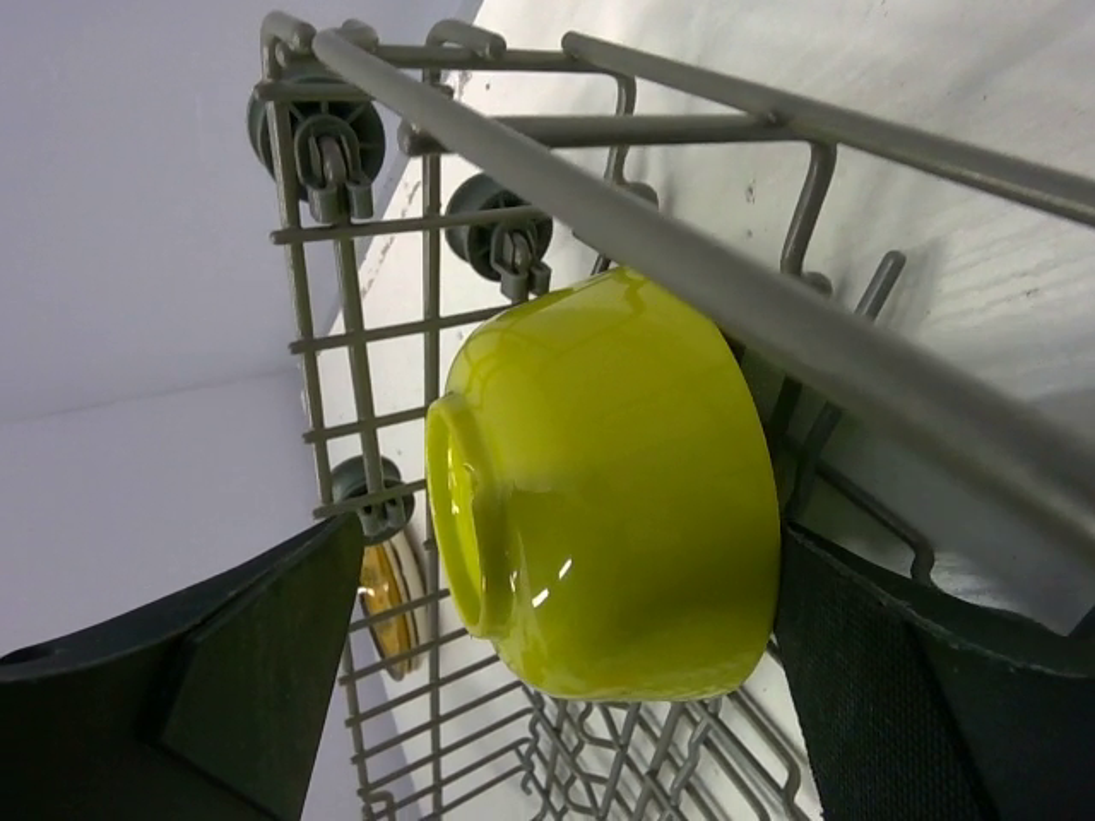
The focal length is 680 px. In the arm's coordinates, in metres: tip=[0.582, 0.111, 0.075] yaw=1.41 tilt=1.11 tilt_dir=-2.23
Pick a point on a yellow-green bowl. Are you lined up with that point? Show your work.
Yellow-green bowl: at (599, 469)
Going straight down, the gripper lands at: (554, 502)
Gap right in the picture: about 0.029 m
Gap up in the picture: about 0.024 m
Picture right, in the arm's axes = (cos(yaw), sin(yaw)) = (cos(1.41), sin(1.41)) = (0.160, 0.987)
Picture up, in the arm's axes = (-sin(yaw), cos(yaw)) = (-0.987, 0.160)
Move = gap right * picture right + gap up * picture up = 0.029 * (0.160, 0.987) + 0.024 * (-0.987, 0.160) = (-0.019, 0.032) m
Target = tip + move = (0.582, 0.111) + (-0.019, 0.032) = (0.563, 0.143) m
Distance to move = sqrt((-0.019)^2 + 0.032^2) = 0.037 m
Lined up (within 0.02 m)? 0.037 >= 0.02, so no
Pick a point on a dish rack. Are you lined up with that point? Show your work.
Dish rack: at (584, 760)
Going straight down, the gripper lands at: (554, 502)
Gap right in the picture: about -0.072 m, after correcting for the viewing angle (in raw pixels, the point is right of the landing spot)
Gap up in the picture: about -0.195 m
Picture right, in the arm's axes = (cos(yaw), sin(yaw)) = (cos(1.41), sin(1.41)) = (0.160, 0.987)
Picture up, in the arm's axes = (-sin(yaw), cos(yaw)) = (-0.987, 0.160)
Move = gap right * picture right + gap up * picture up = -0.072 * (0.160, 0.987) + (-0.195) * (-0.987, 0.160) = (0.181, -0.102) m
Target = tip + move = (0.582, 0.111) + (0.181, -0.102) = (0.763, 0.009) m
Distance to move = sqrt(0.181^2 + (-0.102)^2) = 0.208 m
Lined up (within 0.02 m)? 0.208 >= 0.02, so no
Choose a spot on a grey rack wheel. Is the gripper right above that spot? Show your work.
Grey rack wheel: at (476, 195)
Going straight down, the gripper lands at: (554, 502)
Gap right in the picture: about -0.069 m
Gap up in the picture: about 0.058 m
Picture right, in the arm's axes = (cos(yaw), sin(yaw)) = (cos(1.41), sin(1.41)) = (0.160, 0.987)
Picture up, in the arm's axes = (-sin(yaw), cos(yaw)) = (-0.987, 0.160)
Move = gap right * picture right + gap up * picture up = -0.069 * (0.160, 0.987) + 0.058 * (-0.987, 0.160) = (-0.068, -0.059) m
Target = tip + move = (0.582, 0.111) + (-0.068, -0.059) = (0.514, 0.052) m
Distance to move = sqrt((-0.068)^2 + (-0.059)^2) = 0.090 m
Lined up (within 0.02 m)? 0.090 >= 0.02, so no
